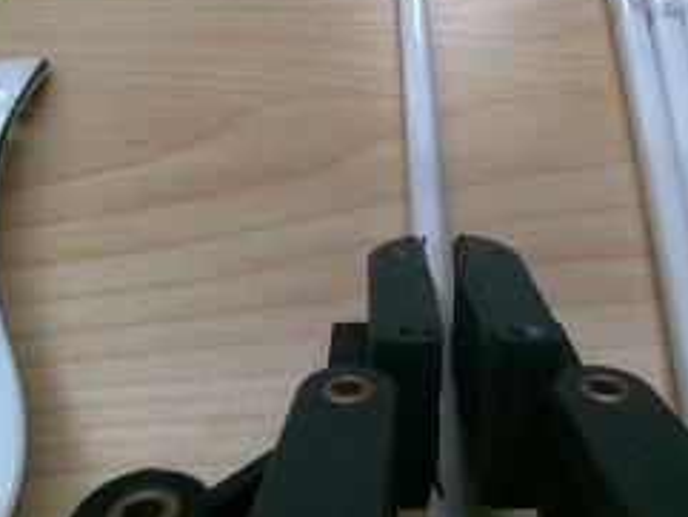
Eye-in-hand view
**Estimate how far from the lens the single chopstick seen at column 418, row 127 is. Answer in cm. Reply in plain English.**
Depth: 13.5 cm.

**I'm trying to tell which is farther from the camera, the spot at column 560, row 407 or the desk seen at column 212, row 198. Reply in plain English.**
The desk seen at column 212, row 198 sits farther back.

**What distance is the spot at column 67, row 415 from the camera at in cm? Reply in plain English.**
Approximately 11.1 cm.

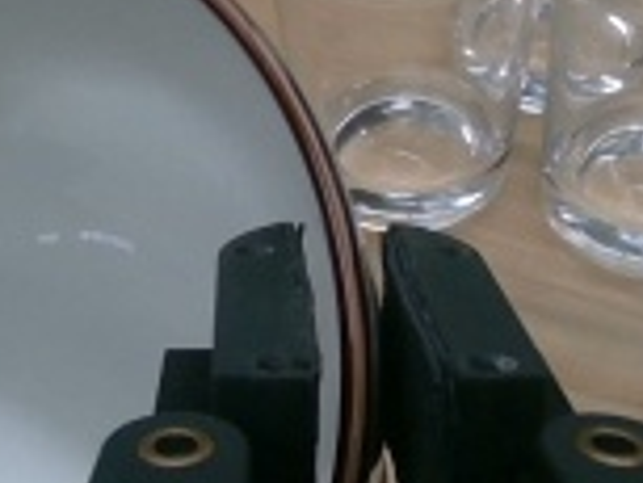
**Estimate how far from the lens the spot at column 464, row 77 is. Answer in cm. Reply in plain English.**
Depth: 23.2 cm.

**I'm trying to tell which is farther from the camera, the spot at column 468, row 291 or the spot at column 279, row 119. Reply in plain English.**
The spot at column 279, row 119 sits farther back.

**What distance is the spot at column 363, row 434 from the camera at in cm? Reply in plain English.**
Approximately 8.4 cm.

